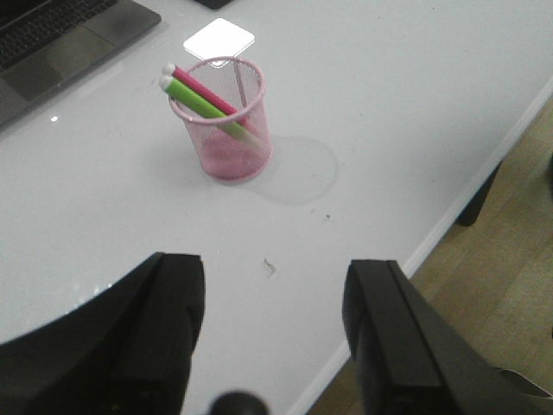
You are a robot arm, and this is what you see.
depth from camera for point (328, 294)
366 mm.
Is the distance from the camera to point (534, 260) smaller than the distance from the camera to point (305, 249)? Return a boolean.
false
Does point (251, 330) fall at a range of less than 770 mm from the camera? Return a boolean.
true
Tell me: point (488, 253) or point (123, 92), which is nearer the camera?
Pretty sure it's point (123, 92).
